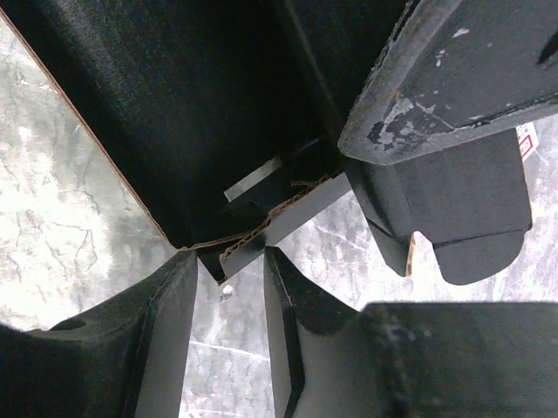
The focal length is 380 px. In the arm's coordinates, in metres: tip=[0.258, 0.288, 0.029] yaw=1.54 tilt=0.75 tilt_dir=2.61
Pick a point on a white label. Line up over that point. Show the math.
White label: pixel (532, 141)
Where the gripper would land: (230, 254)
Offset right in the image ≈ 0.219 m
Offset up in the image ≈ 0.038 m
Image right, in the arm's axes = (cos(yaw), sin(yaw)) = (cos(1.54), sin(1.54)) = (0.031, 1.000)
Image up, in the arm's axes = (-sin(yaw), cos(yaw)) = (-1.000, 0.031)
Move = offset right · image right + offset up · image up = 0.219 · (0.031, 1.000) + 0.038 · (-1.000, 0.031) = (-0.031, 0.220) m
New position = tip + move = (0.258, 0.288) + (-0.031, 0.220) = (0.227, 0.508) m
Length of the move = √((-0.031)² + 0.220²) = 0.222 m
Lined up before moving (within 0.02 m)? 0.222 ≥ 0.02, so no
